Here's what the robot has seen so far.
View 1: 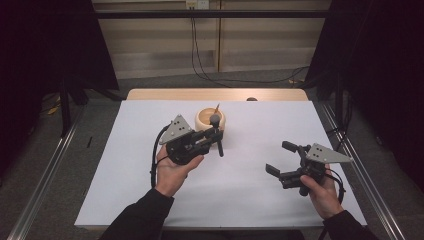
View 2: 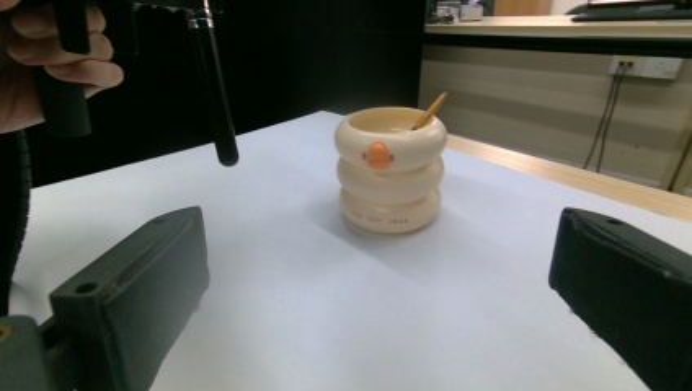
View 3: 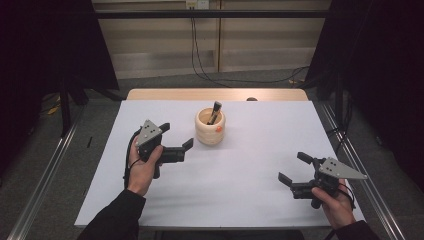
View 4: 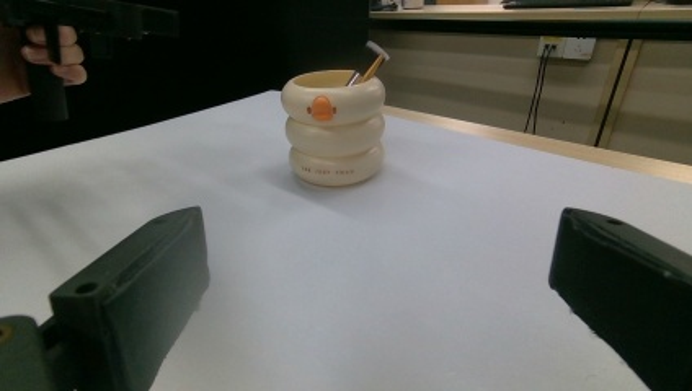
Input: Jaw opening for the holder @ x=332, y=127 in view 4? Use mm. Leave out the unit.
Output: 94
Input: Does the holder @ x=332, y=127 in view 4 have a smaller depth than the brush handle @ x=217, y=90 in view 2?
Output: No
